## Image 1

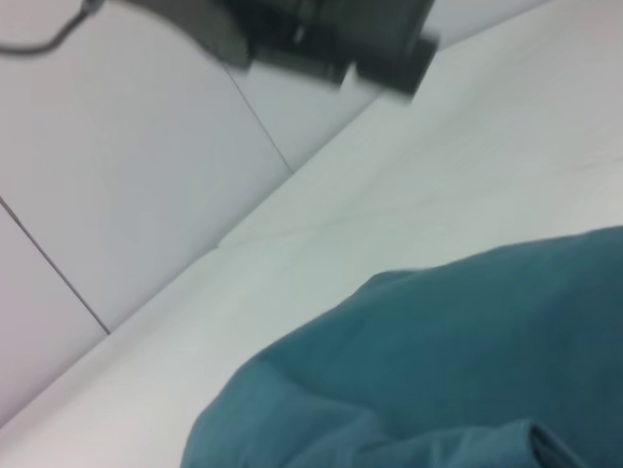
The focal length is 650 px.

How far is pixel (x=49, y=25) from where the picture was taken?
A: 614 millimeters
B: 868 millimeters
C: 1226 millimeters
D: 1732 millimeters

B

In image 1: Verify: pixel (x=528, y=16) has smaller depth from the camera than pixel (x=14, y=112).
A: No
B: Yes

A

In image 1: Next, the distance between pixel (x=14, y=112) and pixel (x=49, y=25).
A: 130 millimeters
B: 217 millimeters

A

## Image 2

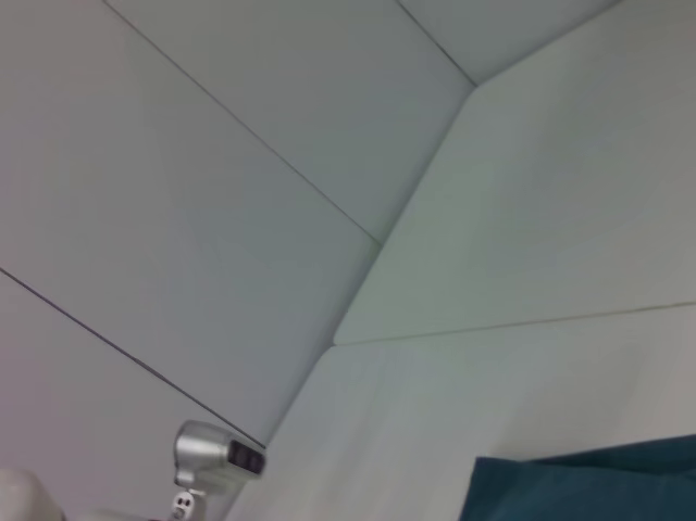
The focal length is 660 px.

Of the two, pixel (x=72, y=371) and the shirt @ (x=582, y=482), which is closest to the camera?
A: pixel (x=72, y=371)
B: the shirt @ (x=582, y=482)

B

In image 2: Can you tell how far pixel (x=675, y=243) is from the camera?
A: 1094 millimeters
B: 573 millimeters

B

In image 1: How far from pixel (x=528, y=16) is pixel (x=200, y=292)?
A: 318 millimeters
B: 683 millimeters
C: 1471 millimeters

B

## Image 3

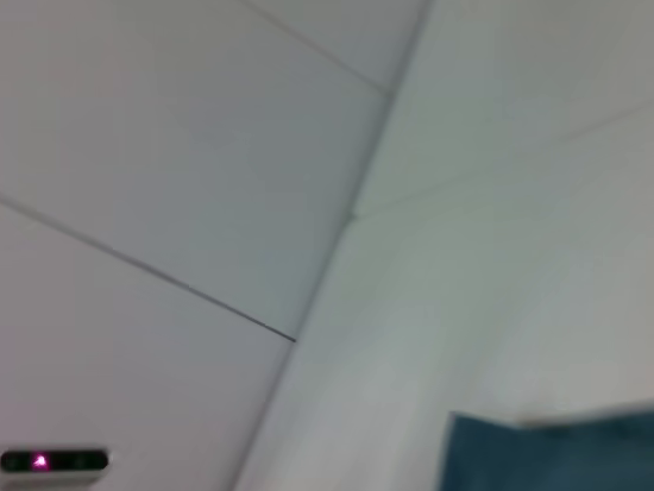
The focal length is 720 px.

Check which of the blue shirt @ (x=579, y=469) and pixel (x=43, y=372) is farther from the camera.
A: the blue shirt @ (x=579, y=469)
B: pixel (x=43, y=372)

B

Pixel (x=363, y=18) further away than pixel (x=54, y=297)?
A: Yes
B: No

A

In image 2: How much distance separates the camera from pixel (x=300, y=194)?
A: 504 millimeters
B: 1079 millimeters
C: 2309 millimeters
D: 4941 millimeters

B

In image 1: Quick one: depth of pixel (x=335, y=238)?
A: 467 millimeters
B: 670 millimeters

B

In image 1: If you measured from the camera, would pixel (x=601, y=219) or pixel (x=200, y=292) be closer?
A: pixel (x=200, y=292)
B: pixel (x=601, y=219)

B

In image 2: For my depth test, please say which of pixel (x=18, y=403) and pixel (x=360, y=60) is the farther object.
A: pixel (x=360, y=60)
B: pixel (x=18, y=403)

A

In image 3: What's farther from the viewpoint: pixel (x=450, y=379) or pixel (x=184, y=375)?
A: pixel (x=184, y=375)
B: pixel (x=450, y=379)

A

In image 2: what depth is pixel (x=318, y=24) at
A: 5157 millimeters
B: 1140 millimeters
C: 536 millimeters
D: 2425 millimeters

B

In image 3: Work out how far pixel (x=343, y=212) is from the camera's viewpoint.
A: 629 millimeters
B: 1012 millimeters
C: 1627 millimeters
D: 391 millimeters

B

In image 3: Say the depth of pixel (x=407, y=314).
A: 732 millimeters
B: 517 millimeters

A

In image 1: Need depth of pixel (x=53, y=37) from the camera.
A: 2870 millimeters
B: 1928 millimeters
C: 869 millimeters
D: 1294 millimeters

C

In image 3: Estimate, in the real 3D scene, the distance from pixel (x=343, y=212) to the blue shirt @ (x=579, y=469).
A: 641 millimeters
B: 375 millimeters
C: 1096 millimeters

A

